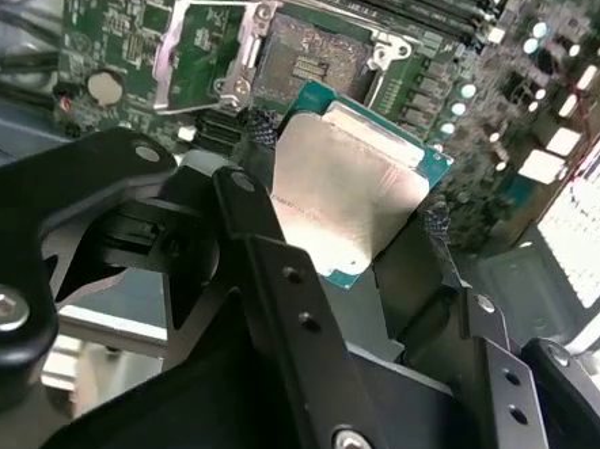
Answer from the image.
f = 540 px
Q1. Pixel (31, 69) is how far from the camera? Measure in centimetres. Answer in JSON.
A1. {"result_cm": 32.9}

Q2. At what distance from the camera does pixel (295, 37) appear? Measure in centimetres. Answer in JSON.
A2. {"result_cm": 30.4}

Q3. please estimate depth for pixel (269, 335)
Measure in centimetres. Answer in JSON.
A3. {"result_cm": 7.4}

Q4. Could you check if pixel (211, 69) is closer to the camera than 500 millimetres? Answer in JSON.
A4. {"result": true}

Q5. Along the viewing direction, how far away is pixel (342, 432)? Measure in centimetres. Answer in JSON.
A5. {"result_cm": 6.4}

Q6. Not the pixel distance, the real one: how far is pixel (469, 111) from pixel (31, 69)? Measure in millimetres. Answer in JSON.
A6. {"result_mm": 271}

